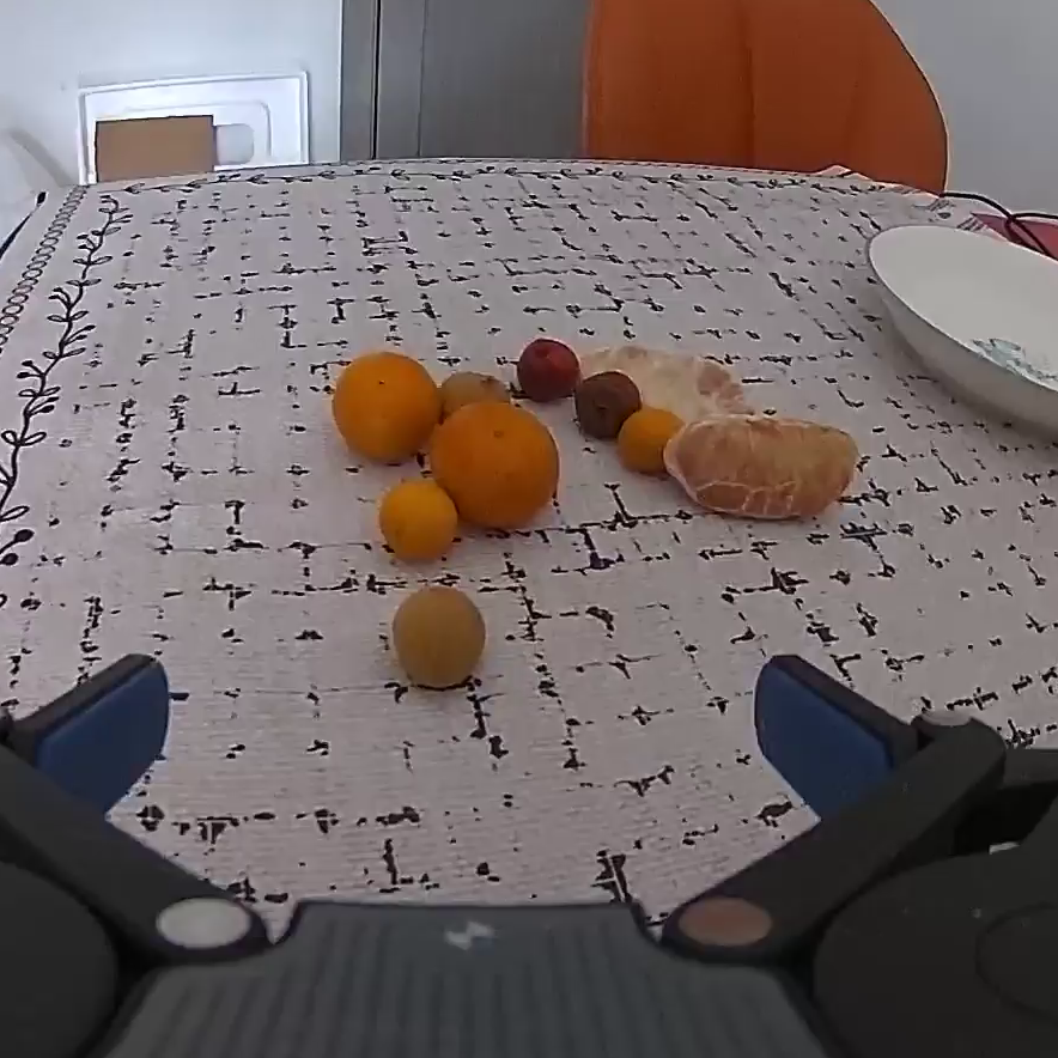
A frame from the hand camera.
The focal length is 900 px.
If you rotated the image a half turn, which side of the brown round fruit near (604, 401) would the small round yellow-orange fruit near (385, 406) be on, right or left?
right
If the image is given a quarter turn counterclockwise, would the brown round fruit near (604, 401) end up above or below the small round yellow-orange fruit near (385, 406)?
above
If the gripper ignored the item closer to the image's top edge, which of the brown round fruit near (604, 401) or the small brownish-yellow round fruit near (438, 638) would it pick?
the small brownish-yellow round fruit
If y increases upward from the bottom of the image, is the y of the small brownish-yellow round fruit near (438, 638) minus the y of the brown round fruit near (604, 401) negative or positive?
negative
